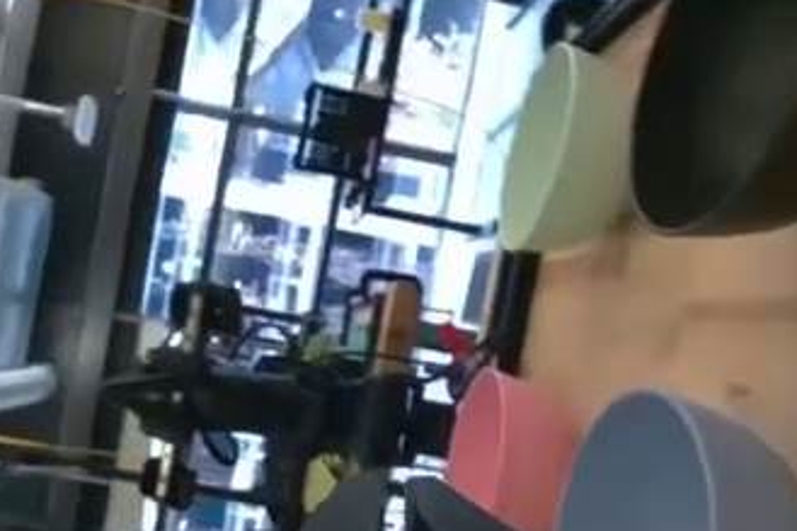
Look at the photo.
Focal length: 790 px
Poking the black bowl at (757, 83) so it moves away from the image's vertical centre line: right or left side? Left.
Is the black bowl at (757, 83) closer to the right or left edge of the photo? Right.
